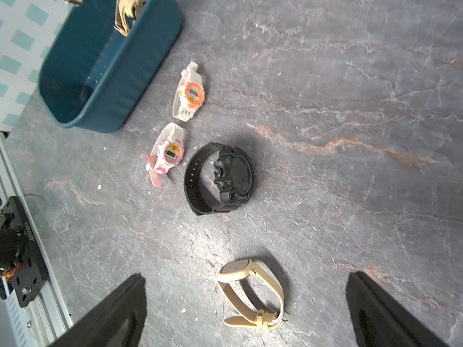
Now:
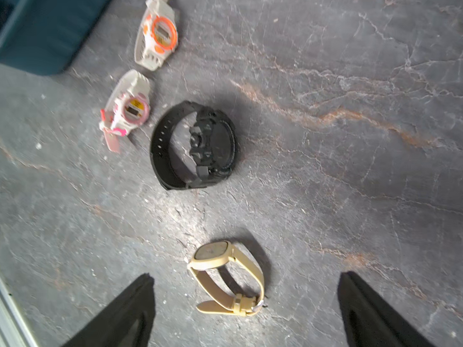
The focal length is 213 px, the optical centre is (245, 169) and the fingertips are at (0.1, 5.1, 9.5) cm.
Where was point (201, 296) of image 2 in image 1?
[228, 313]
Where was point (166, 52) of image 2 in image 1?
[196, 107]
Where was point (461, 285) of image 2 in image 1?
out of view
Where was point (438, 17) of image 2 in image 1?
[413, 57]
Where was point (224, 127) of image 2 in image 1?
[242, 160]
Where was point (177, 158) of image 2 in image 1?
[205, 189]
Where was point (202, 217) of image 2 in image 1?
[227, 239]
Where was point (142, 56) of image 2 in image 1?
[178, 112]
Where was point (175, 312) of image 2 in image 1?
[205, 329]
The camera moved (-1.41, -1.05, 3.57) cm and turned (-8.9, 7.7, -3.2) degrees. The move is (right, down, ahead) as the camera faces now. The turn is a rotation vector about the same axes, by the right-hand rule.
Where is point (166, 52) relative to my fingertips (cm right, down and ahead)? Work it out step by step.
Match in image 1: (196, 107)
Lens distortion: small, but non-square pixels can throw off triangulation
Depth by eye ≈ 21.3 cm
Right of the camera ≈ -7.9 cm
Down from the camera ≈ -10.9 cm
Offset = (right, down, depth) − fingertips = (-7.9, -10.9, 21.3) − (0.1, 5.1, 9.5) = (-8.0, -16.0, 11.8) cm
Between the fingers? no
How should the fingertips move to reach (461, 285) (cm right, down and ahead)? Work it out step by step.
Match in image 1: out of view, so can't triangulate
Depth by eye ≈ 15.7 cm
Right of the camera ≈ 16.0 cm
Down from the camera ≈ 8.0 cm
Offset = (right, down, depth) − fingertips = (16.0, 8.0, 15.7) − (0.1, 5.1, 9.5) = (15.9, 2.9, 6.2) cm
Between the fingers? no
